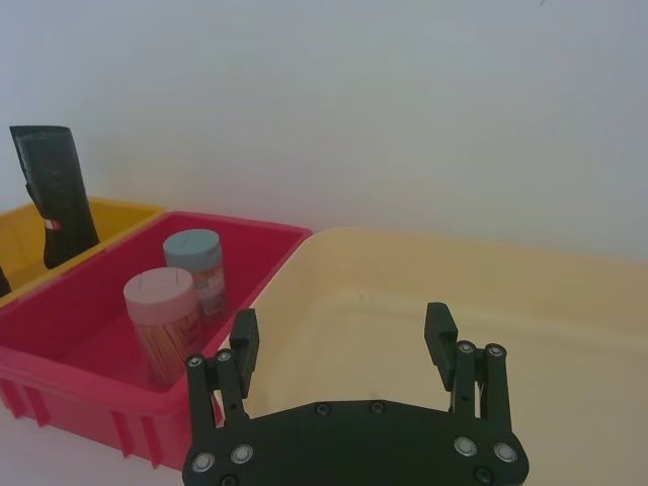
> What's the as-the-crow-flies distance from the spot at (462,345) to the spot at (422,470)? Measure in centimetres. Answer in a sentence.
A string stretched from the spot at (462,345) to the spot at (422,470) would measure 6.1 centimeters.
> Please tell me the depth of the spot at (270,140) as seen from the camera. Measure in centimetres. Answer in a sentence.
The spot at (270,140) lies at roughly 43.2 centimeters from the camera.
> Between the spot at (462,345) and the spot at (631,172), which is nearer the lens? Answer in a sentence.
Measured from the camera, the closer of the spot at (631,172) and the spot at (462,345) is the spot at (462,345).
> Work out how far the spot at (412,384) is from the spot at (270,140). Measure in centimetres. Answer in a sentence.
A string stretched from the spot at (412,384) to the spot at (270,140) would measure 28.4 centimeters.
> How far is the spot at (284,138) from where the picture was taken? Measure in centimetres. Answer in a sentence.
Measured from the camera, the spot at (284,138) is 42.7 centimeters away.
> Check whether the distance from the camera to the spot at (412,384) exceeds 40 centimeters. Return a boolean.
false
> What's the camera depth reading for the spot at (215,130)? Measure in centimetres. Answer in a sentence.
Seen from the camera, the spot at (215,130) lies at a depth of 44.7 centimeters.
